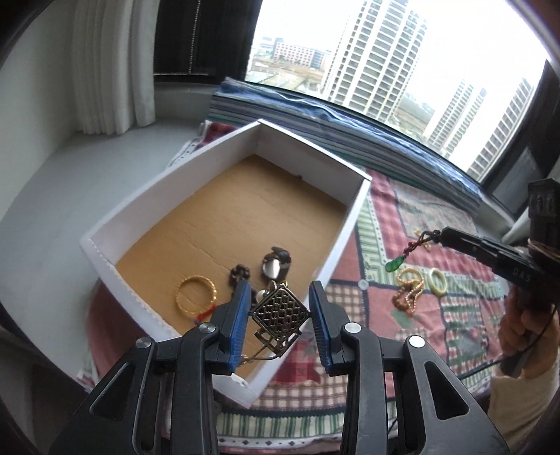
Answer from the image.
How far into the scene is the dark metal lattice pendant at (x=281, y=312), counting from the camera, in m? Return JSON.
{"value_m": 0.115}
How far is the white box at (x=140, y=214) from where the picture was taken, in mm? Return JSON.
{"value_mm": 311}
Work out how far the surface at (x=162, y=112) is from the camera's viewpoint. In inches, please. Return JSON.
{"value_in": 23.6}
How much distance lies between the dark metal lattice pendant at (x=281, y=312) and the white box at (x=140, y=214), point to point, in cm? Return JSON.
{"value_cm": 31.4}
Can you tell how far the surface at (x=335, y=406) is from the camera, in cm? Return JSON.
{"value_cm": 24.2}
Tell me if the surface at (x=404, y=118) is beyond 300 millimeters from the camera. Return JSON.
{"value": true}
